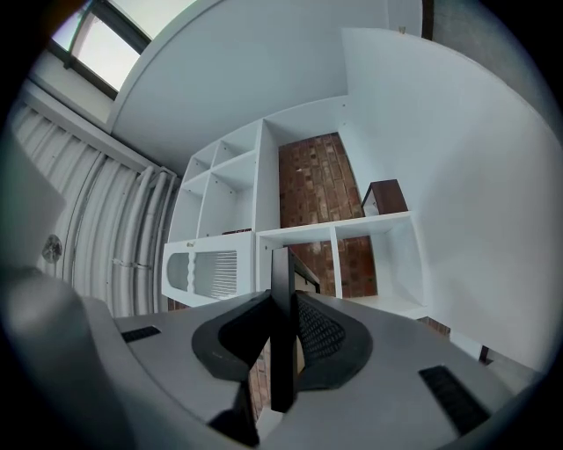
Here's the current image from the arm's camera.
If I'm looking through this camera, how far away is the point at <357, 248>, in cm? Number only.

59.5

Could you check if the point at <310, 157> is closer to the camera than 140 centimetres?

Yes.

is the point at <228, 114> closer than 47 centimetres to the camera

No.

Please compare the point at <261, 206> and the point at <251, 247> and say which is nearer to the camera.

point at <251, 247>

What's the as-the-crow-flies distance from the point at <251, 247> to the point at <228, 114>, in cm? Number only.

101.5

